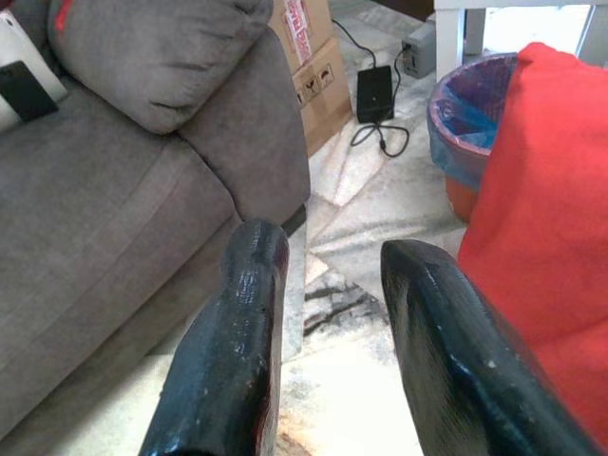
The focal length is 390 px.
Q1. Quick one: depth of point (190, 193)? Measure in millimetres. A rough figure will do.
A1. 612 mm

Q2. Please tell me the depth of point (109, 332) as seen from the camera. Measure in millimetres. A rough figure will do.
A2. 648 mm

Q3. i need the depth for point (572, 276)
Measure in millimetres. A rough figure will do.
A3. 326 mm

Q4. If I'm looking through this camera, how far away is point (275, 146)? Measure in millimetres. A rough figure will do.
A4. 715 mm

